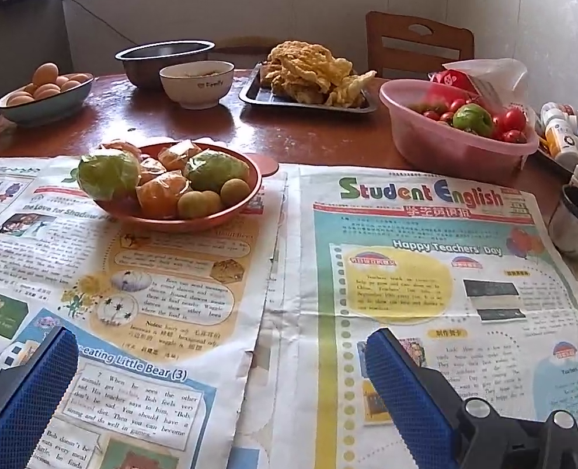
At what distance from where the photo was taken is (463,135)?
1.014 feet

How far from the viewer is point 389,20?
3.387ft

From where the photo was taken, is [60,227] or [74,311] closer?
[74,311]

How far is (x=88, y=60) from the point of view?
114.1 cm

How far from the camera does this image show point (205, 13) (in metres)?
1.130

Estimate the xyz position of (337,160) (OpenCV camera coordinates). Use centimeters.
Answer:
(5.5, -8.2, 39.5)

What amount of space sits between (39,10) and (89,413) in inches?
51.99

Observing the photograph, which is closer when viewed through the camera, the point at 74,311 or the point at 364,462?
the point at 364,462

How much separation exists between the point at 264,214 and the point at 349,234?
0.073 metres

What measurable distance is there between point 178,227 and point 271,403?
140mm

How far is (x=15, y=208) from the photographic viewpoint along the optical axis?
0.284 metres

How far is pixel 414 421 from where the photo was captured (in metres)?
0.082

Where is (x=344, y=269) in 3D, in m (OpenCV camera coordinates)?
(0.040, 0.025, 0.257)

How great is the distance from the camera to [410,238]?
294mm

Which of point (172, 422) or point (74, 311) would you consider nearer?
point (172, 422)

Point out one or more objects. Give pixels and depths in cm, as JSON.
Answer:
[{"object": "orange plate", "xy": [251, 191], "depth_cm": 29.3}]

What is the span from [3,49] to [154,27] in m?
0.591

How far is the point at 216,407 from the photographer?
0.168 metres
